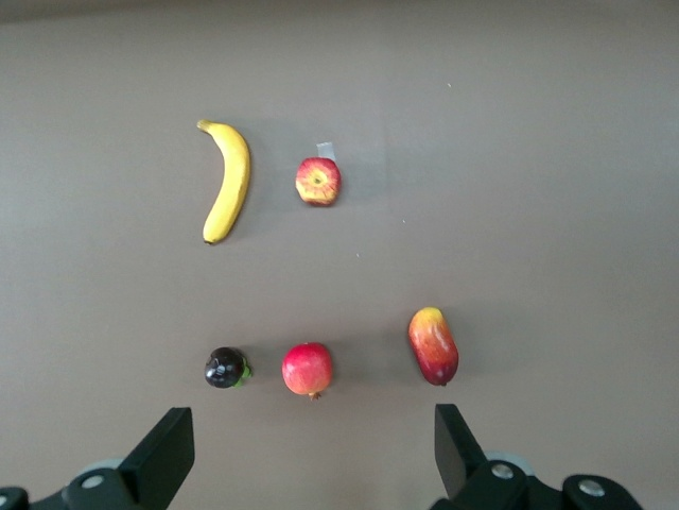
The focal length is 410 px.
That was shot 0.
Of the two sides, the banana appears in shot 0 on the left.
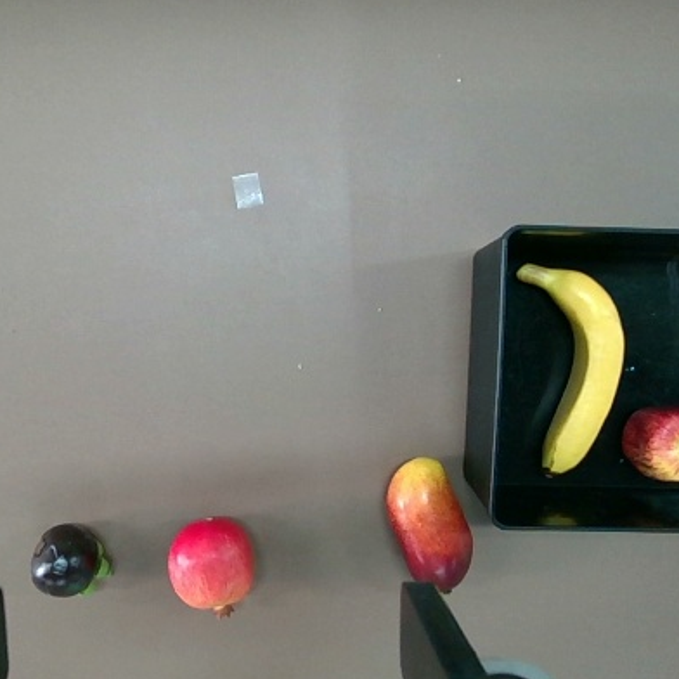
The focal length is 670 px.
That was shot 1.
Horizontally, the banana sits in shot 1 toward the right.
